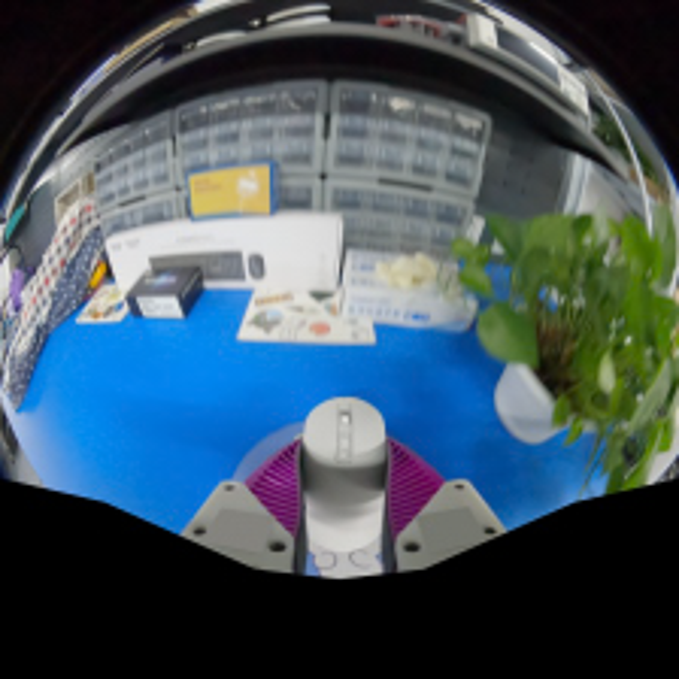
In this photo, of the spot at pixel (x=283, y=522) and the spot at pixel (x=283, y=216), the more distant one is the spot at pixel (x=283, y=216).
In this photo, of the spot at pixel (x=483, y=471) and the spot at pixel (x=344, y=477), the more distant one is the spot at pixel (x=483, y=471).
In this photo, of the spot at pixel (x=465, y=134) and the spot at pixel (x=328, y=489), the more distant one is the spot at pixel (x=465, y=134).
In camera coordinates, the spot at pixel (x=495, y=386) has a depth of 345 mm.
The actual distance between the spot at pixel (x=328, y=489) and the spot at pixel (x=495, y=386) is close to 328 mm.
The segment joining the spot at pixel (x=483, y=471) and the spot at pixel (x=465, y=134) has a length of 512 mm.
The spot at pixel (x=283, y=216) and the spot at pixel (x=283, y=522) sit about 414 mm from each other.
